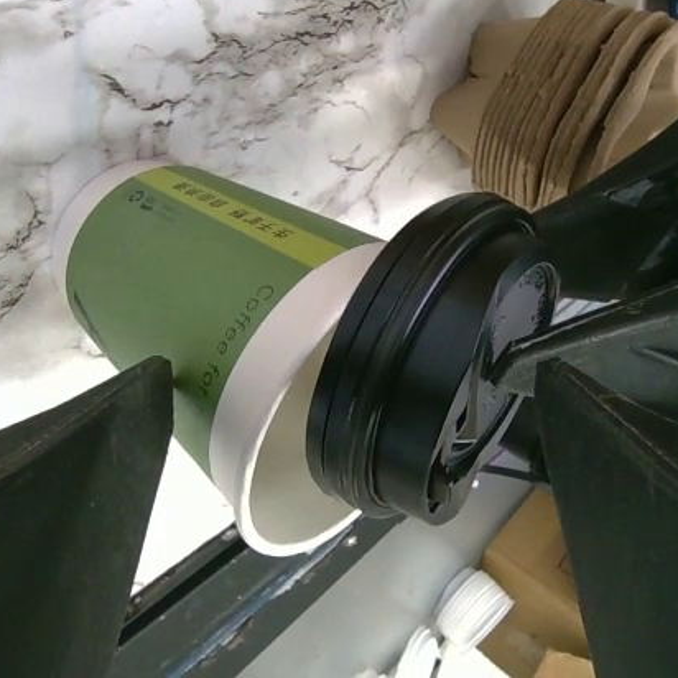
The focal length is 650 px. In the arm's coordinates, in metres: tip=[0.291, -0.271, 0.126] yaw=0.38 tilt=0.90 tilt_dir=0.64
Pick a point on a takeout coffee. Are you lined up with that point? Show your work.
Takeout coffee: pixel (190, 275)
Where the gripper would land if it went straight down: (91, 213)
Offset right in the image ≈ -0.009 m, after correcting for the viewing angle (in raw pixels, the point is right of the landing spot)
Offset up in the image ≈ 0.012 m, after correcting for the viewing angle (in raw pixels, the point is below the landing spot)
Image right, in the arm's axes = (cos(yaw), sin(yaw)) = (cos(0.38), sin(0.38)) = (0.929, 0.371)
Image up, in the arm's axes = (-sin(yaw), cos(yaw)) = (-0.371, 0.929)
Move = offset right × image right + offset up × image up = -0.009 × (0.929, 0.371) + 0.012 × (-0.371, 0.929) = (-0.013, 0.008) m
Target = tip + move = (0.291, -0.271) + (-0.013, 0.008) = (0.278, -0.263) m
Length of the move = √((-0.013)² + 0.008²) = 0.015 m
Lined up (within 0.02 m)? 0.015 < 0.02, so yes
